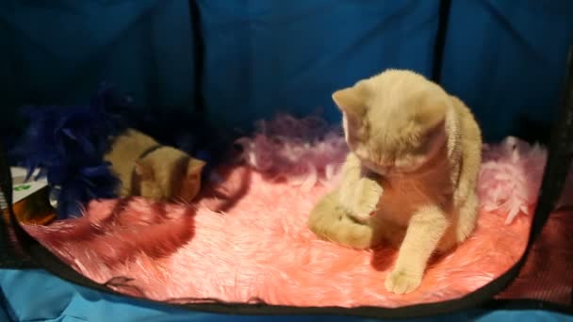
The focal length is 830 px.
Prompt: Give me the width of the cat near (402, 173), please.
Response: Around 17.0 cm

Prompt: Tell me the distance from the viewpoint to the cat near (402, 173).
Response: Around 99.4 cm

